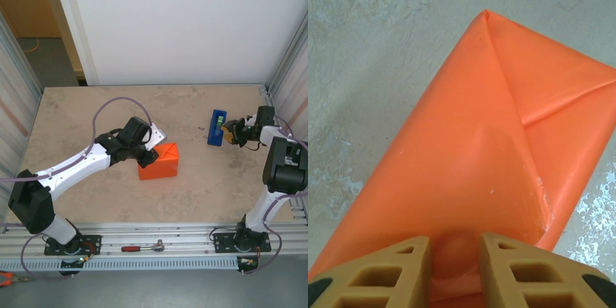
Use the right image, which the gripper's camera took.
Prompt: Straight-line distance, gripper fingertips to the orange paper at 469,141?
A: 6.4 centimeters
B: 3.6 centimeters
C: 11.3 centimeters
Response: B

